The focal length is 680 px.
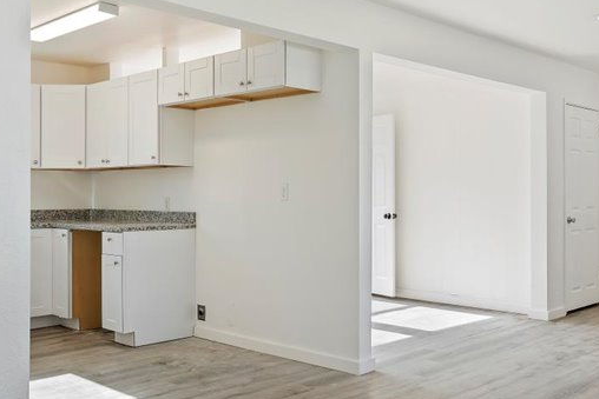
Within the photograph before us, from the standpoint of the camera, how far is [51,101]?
676 cm

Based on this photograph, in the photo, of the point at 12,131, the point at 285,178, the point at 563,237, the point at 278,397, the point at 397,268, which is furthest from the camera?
the point at 397,268

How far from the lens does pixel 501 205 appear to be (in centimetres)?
677

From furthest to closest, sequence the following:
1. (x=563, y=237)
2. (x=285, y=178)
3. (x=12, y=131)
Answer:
1. (x=563, y=237)
2. (x=285, y=178)
3. (x=12, y=131)

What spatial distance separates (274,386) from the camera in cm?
430

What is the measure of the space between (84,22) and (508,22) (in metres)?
3.14

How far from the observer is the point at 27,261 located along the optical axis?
316 centimetres

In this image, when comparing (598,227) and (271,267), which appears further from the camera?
(598,227)

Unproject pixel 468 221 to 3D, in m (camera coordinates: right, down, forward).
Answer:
(1.83, 0.24, 7.07)

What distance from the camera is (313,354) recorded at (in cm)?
484

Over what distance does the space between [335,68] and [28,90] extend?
2.12m

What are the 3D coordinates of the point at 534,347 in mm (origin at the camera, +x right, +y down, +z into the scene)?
(1838, 1158, 5047)

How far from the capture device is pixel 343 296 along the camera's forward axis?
4603 millimetres

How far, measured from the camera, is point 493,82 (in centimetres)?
563

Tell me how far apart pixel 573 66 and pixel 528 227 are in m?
1.71

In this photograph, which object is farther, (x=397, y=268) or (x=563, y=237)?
(x=397, y=268)

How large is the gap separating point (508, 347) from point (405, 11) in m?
2.68

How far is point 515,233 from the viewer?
663cm

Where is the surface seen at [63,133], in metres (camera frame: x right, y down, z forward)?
(-2.12, -0.61, 6.74)

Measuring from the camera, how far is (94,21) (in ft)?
17.3

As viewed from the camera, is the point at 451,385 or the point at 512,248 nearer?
the point at 451,385

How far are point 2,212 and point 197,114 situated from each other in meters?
3.06

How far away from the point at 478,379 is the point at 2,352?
2.69 metres
